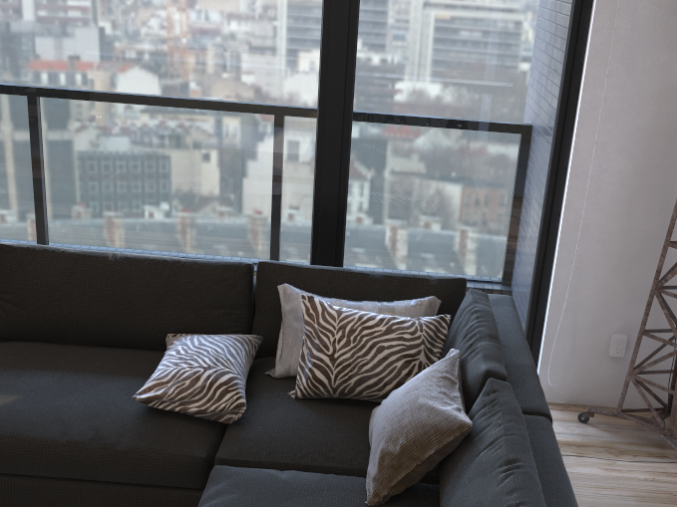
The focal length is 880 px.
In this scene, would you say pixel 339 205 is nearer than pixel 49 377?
No

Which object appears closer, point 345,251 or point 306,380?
point 306,380

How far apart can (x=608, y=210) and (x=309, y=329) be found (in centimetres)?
140

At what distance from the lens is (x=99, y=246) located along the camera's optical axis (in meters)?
3.85

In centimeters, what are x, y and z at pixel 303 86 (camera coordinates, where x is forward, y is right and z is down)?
(357, -14, -67)

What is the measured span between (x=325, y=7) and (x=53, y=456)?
1.93m

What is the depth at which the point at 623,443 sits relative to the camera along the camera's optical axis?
3525mm

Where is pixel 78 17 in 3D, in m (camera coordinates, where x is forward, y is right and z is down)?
(3.56, -1.02, -0.92)

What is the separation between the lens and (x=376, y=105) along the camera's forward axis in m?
3.58

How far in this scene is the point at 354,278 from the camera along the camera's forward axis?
324 centimetres

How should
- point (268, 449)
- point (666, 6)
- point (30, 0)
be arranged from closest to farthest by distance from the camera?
1. point (268, 449)
2. point (666, 6)
3. point (30, 0)

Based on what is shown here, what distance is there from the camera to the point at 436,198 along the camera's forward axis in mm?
3680

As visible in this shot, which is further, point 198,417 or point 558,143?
point 558,143

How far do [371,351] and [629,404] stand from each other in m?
1.54

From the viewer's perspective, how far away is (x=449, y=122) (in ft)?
11.7

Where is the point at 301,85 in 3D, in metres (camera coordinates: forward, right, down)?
(3.58, -0.15, -0.67)

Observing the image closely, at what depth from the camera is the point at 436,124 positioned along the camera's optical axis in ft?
11.8

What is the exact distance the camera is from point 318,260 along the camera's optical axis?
3761 millimetres

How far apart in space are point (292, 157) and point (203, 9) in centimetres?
67

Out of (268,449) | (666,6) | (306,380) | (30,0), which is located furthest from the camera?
(30,0)

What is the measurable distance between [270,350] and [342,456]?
709mm

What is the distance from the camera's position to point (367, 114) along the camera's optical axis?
359cm

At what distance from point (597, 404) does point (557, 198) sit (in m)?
0.95
